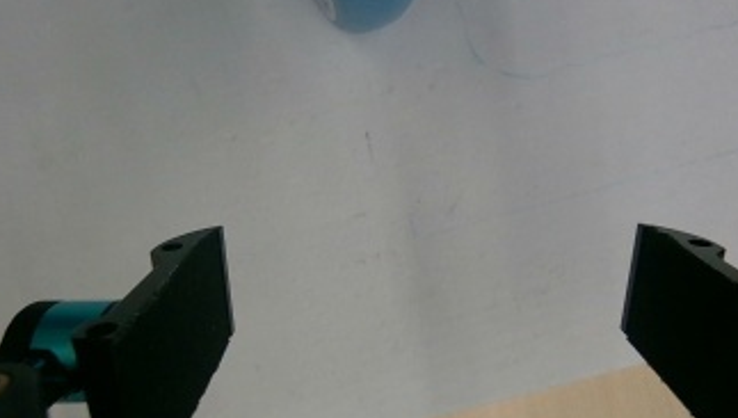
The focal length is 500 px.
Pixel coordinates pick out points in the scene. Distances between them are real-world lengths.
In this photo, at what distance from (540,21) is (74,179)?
26.1 centimetres

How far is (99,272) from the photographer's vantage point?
278 millimetres

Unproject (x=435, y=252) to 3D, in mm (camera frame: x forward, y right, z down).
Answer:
(287, 38, 25)

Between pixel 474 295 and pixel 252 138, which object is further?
pixel 474 295

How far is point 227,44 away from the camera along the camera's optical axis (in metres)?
0.256

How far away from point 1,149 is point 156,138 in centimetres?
8.0

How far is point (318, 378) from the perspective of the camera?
300mm

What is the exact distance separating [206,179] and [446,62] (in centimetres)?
14.3

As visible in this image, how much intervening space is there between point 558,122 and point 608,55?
4.3 centimetres

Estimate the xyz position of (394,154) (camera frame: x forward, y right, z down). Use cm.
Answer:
(27.3, 1.4, -3.0)

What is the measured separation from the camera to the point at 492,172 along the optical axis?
279 millimetres

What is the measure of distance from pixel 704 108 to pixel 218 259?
289 mm

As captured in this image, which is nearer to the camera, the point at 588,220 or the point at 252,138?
the point at 252,138

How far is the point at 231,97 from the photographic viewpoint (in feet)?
0.857

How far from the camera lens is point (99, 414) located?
0.213 ft

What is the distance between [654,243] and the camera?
0.094m

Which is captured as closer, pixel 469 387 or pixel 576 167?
pixel 576 167

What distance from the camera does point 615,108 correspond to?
275mm

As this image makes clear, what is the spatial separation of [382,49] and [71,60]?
0.158 m

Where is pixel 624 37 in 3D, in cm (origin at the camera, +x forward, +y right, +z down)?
(26.7, 13.8, -9.2)

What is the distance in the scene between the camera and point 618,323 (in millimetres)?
305
